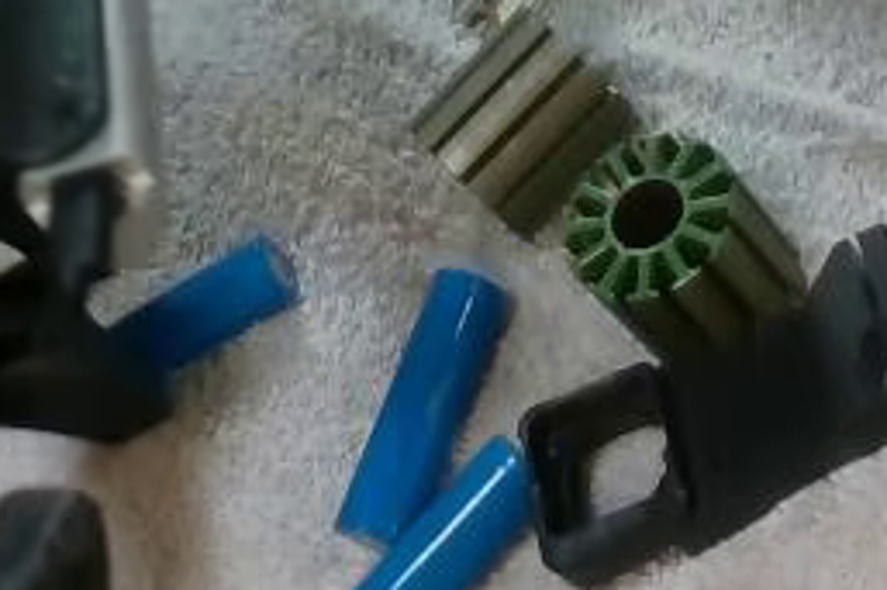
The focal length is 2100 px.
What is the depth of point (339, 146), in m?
0.550
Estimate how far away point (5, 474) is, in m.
0.545
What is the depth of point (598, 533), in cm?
43.0
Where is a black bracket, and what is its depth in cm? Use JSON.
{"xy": [833, 381], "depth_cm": 42.9}
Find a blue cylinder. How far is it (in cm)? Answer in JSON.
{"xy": [457, 543], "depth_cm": 45.2}
